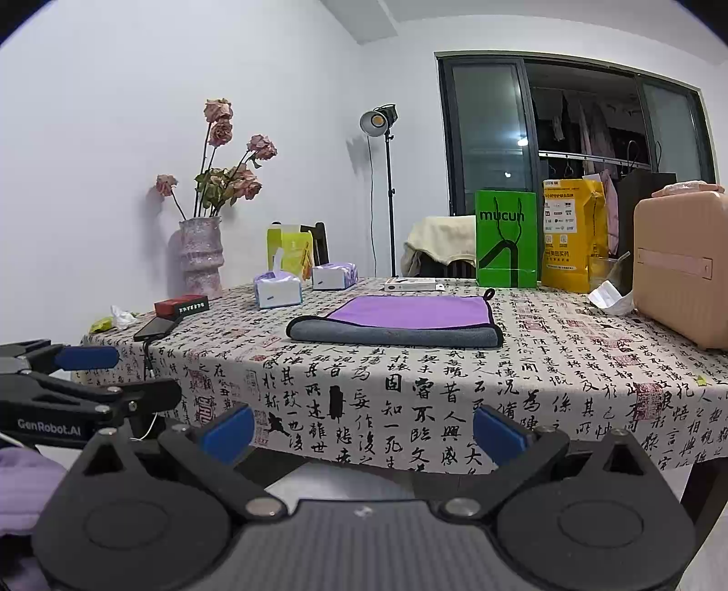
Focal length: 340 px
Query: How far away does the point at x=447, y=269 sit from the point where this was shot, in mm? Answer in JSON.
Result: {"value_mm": 1725}
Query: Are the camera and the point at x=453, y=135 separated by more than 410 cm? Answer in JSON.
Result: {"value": false}
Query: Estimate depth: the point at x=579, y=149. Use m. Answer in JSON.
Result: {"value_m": 2.577}
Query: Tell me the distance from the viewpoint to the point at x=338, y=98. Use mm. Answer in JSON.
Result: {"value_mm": 1772}
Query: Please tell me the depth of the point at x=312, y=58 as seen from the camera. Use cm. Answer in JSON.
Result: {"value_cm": 144.1}
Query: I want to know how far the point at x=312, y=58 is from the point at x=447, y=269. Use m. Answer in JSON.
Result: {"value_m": 1.435}
